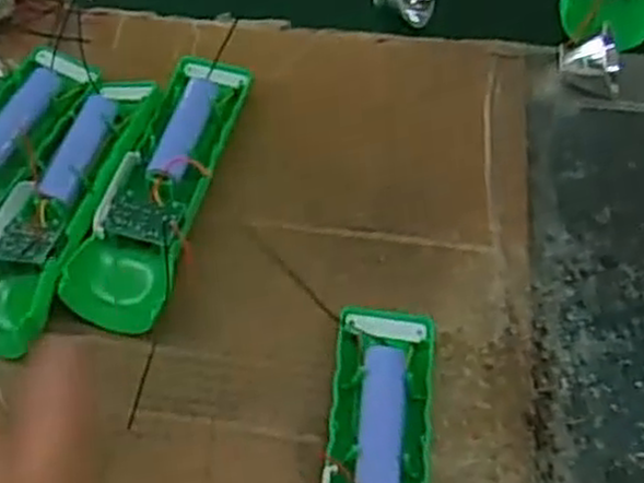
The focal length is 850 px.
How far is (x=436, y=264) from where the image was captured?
0.422 metres

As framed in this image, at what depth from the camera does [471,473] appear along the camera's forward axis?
0.379 meters

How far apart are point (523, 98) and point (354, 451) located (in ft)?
0.702

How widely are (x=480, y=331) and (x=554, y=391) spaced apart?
0.134 ft

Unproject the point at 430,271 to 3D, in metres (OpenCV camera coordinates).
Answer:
(0.051, 0.014, 0.421)

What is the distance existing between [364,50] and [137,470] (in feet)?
0.811

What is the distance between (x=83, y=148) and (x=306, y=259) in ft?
0.403

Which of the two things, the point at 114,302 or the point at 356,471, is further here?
the point at 114,302

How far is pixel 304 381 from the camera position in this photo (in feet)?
1.287

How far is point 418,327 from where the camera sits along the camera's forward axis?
15.49 inches

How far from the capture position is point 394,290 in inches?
16.42

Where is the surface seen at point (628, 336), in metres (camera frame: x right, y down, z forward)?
(0.139, 0.043, 0.416)

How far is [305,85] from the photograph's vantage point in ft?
1.486

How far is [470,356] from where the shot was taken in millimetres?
402

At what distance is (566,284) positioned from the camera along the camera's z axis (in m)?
0.424

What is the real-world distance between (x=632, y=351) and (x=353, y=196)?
5.79 inches

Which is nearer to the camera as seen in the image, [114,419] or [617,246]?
[114,419]

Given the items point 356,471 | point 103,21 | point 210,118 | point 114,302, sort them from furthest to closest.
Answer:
point 103,21, point 210,118, point 114,302, point 356,471

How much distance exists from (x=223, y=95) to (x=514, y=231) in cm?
16.0

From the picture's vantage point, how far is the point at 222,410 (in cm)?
38.3

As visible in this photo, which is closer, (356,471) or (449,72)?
(356,471)

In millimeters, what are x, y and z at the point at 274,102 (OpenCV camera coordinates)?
(-25, -74, 449)

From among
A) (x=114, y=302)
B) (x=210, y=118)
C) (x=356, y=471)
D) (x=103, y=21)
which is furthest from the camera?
(x=103, y=21)
